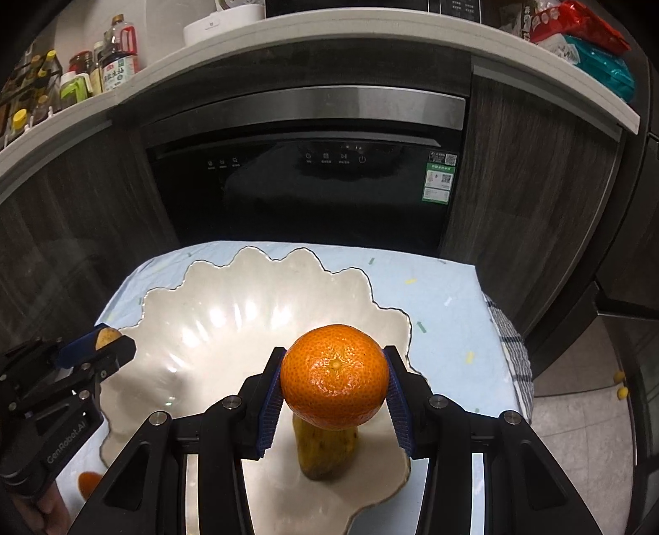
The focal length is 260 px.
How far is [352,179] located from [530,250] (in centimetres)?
35.9

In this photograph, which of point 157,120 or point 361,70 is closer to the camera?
point 361,70

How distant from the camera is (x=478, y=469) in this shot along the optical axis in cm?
13.9

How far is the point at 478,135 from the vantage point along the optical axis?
28.9 centimetres

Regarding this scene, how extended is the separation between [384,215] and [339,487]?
385mm

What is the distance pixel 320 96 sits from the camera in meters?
0.303

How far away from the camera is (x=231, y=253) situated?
0.374 metres

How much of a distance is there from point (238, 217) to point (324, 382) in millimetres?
460

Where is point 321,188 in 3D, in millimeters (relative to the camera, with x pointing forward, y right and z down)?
(410, -13, -130)

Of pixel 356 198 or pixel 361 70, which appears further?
pixel 356 198

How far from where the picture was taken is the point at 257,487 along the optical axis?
0.144 m

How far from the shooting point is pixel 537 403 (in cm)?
53.9

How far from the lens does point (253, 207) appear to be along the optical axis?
0.463 meters

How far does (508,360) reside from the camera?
0.710 feet

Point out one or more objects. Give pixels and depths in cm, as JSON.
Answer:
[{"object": "white scalloped bowl", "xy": [196, 290], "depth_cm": 25.5}, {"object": "orange", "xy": [335, 376], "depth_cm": 8.5}, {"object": "checked towel", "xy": [515, 357], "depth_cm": 22.0}, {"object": "yellow-brown oval fruit", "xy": [326, 449], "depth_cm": 14.5}]

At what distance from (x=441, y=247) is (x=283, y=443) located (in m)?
0.396

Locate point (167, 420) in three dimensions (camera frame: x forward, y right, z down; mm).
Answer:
(60, -52, 48)

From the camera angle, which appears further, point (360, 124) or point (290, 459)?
point (360, 124)
